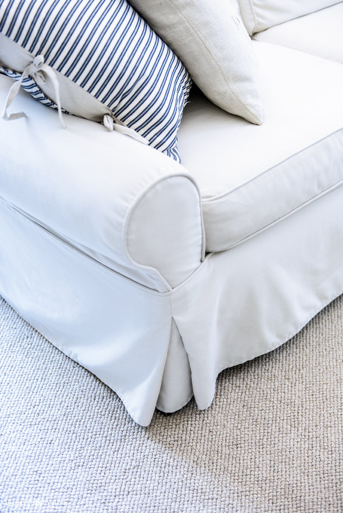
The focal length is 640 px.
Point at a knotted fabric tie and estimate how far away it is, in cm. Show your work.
Pixel: (123, 129)
Opposite edges: (103, 119), (148, 142)
Span in the image = √((148 - 103)² + (142 - 119)²) = 51 px
Real span ≈ 11.0 cm
Distance from the camera = focal length × real span / span in the image = 640 × 11.0 / 51 = 138.0 cm
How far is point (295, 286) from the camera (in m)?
1.674
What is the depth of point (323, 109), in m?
1.633
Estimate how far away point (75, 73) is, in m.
1.328
